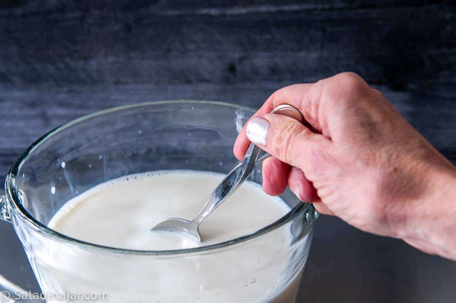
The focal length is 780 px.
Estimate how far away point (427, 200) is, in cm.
41.4
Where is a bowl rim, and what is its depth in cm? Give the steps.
Location: (102, 248)
Edges: (7, 182), (317, 214)
Size in the image = √((317 - 7)² + (214 - 182)²) = 312 px
True size ≈ 18.2 cm
Depth = focal length × true size / size in the image = 780 × 18.2 / 312 = 45.5 cm
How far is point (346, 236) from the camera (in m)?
0.645
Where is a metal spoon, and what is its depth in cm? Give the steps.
Location: (225, 183)
Edges: (180, 231), (298, 111)
Size in the image = √((298 - 180)² + (231 - 111)²) = 168 px
True size ≈ 11.0 cm
Depth = focal length × true size / size in the image = 780 × 11.0 / 168 = 51.1 cm
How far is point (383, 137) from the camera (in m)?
0.421
